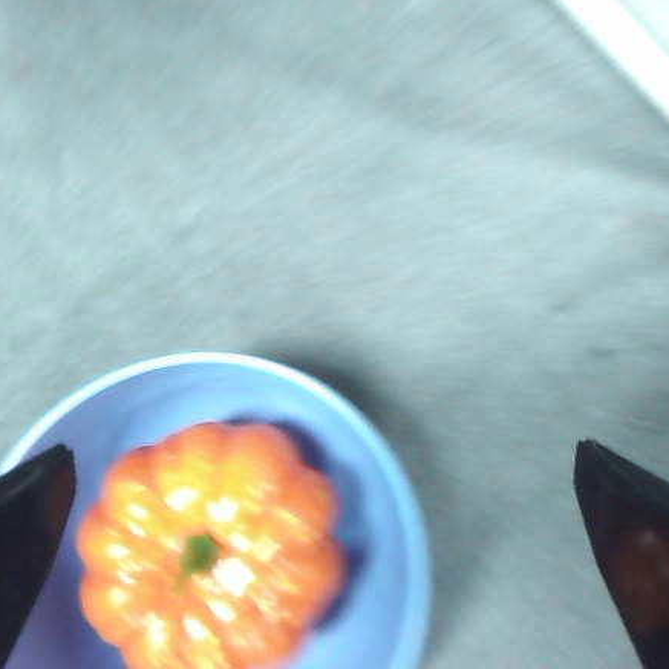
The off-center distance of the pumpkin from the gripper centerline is 3.3 centimetres to the left.
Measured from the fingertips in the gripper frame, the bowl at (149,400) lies 5.9 centimetres to the left, 4.2 centimetres down and 9.7 centimetres forward.
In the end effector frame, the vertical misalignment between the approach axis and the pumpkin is 7.0 centimetres down.
